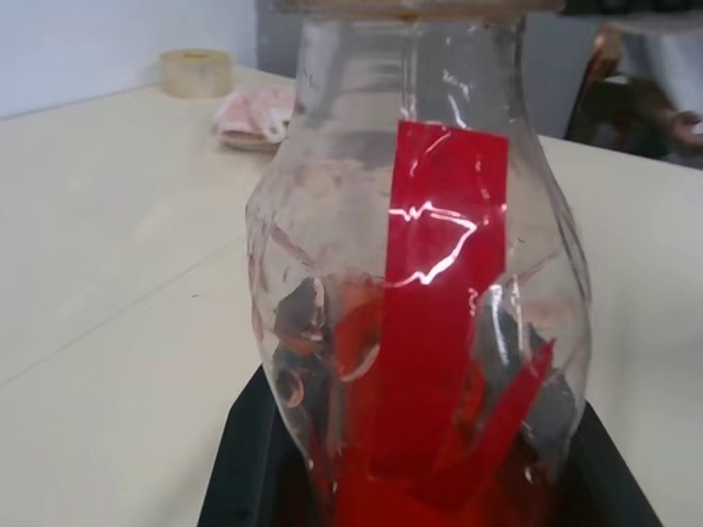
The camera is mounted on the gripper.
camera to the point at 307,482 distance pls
2.5 inches
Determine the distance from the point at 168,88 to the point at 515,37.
28.3 inches
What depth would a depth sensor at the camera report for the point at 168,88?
26.9 inches
